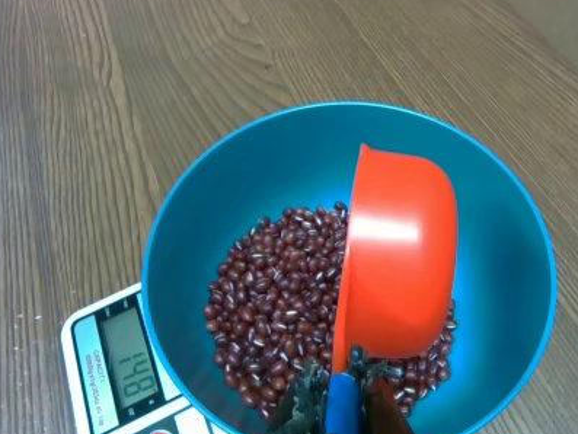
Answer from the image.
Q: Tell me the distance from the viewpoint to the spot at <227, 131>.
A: 37.8cm
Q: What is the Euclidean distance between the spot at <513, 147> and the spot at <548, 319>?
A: 22.2cm
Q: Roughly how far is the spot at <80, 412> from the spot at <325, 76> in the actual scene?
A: 30.2cm
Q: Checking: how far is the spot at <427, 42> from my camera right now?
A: 42.8cm
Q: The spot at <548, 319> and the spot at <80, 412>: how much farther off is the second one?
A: 8.7cm
